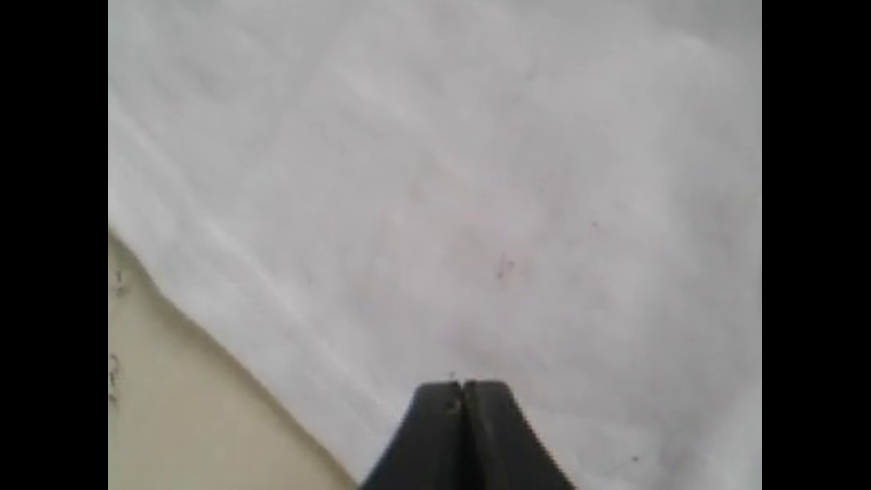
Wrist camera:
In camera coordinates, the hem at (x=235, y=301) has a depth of 19.0 centimeters.
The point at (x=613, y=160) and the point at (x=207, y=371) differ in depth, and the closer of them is the point at (x=613, y=160).
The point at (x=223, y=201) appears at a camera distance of 18.7 centimeters.
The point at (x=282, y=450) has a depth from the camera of 19.5 centimeters.
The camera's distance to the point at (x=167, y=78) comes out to 18.6 centimeters.
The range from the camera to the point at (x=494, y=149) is 16.7 centimeters.
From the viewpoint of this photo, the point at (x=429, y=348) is 18.0 centimeters away.
